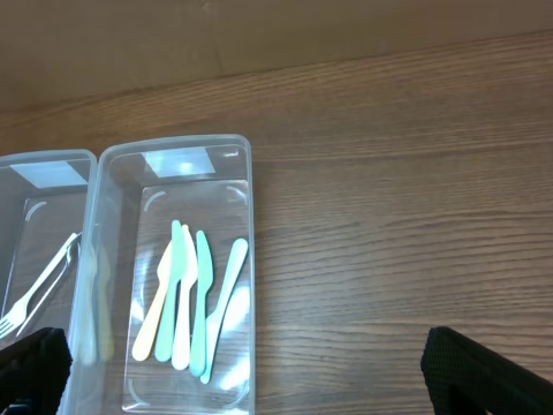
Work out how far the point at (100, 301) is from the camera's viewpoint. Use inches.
About 17.1 inches.

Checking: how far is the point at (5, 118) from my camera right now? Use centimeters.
The point at (5, 118) sits about 59.7 centimeters away.

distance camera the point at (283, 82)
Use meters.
Estimated at 0.573 meters.

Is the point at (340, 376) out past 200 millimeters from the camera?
yep

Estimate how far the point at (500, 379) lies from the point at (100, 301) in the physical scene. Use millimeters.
450 millimeters or so.

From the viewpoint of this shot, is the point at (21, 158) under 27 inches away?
yep

